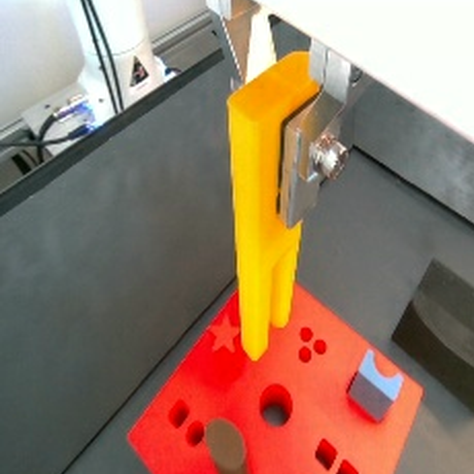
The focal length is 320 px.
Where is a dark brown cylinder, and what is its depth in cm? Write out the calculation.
Location: (225, 444)
Edge pixels: (215, 464), (246, 453)
Size in the image = √((246 - 215)² + (464 - 453)²) = 33 px
True size ≈ 2.3 cm
Distance from the camera = focal length · true size / size in the image = 320 · 2.3 / 33 = 22.3 cm
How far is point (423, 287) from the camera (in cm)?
46.5
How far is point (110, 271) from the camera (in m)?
0.387
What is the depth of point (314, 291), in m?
0.477
